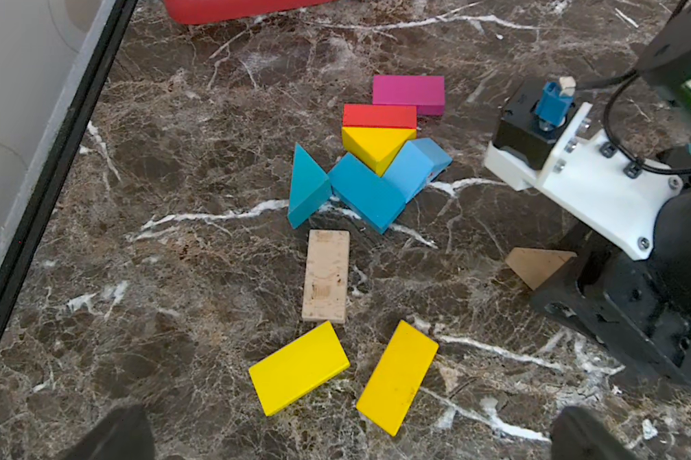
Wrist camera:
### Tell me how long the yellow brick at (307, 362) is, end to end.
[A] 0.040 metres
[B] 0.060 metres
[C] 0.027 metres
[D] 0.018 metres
B

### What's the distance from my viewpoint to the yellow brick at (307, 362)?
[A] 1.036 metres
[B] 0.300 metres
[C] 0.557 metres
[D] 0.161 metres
B

